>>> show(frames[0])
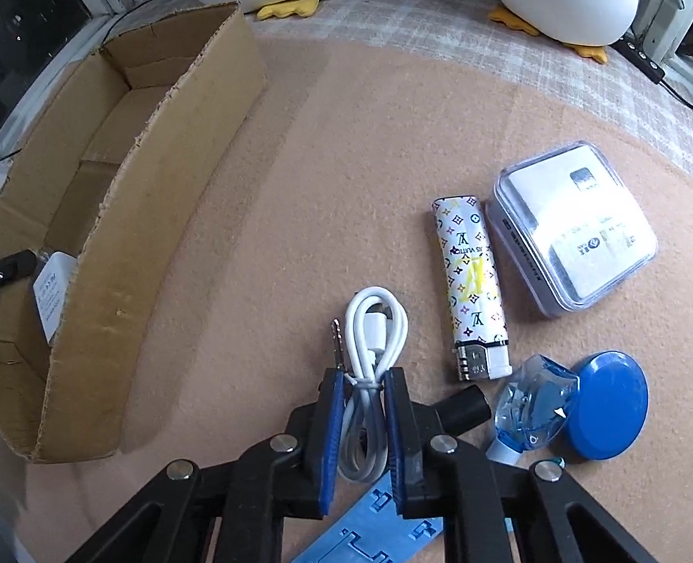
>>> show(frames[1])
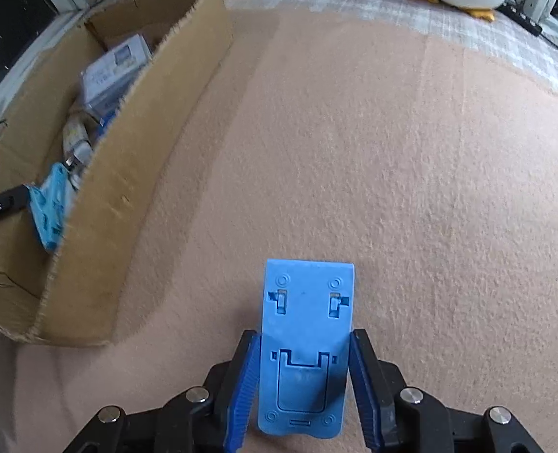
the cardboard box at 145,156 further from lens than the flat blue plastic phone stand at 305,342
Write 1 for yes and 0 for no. 1
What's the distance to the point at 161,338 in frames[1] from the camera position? 0.151 m.
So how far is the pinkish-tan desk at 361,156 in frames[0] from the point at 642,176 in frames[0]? 0.181 m.
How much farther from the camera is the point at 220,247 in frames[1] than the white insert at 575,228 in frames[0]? 0.041 m.
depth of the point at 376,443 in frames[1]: 0.059 m.
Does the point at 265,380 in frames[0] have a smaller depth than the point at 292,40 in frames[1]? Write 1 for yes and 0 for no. 1
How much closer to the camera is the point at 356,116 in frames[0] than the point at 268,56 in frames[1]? 0.029 m.
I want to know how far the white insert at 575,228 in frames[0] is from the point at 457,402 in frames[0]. 0.090 m.
